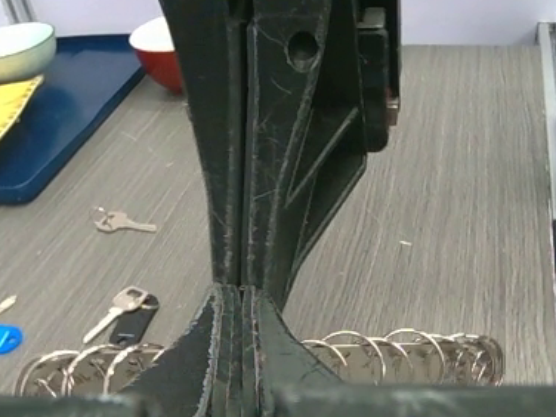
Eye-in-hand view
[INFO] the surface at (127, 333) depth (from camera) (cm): 36.8
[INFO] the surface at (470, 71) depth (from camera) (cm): 61.3
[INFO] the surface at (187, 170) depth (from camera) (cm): 51.9
